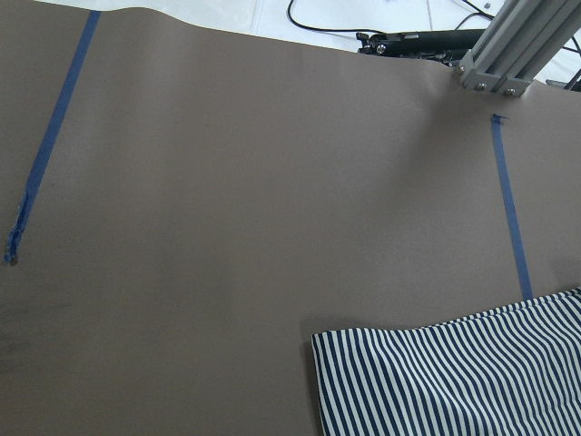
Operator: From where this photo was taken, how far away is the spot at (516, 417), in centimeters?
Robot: 29.8
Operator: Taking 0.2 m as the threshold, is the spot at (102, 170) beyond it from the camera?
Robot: Yes
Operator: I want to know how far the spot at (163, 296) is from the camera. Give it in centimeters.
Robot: 29.9
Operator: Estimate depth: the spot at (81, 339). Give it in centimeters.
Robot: 27.9
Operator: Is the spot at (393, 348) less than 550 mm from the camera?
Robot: Yes
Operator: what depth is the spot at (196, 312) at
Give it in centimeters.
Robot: 29.8
